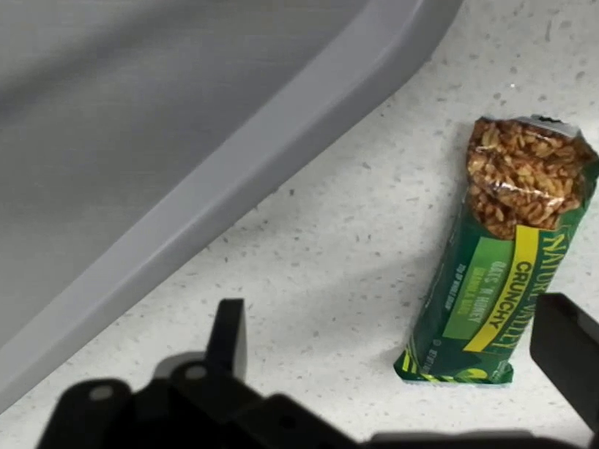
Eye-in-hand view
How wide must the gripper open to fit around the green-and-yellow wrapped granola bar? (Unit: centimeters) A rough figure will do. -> 4
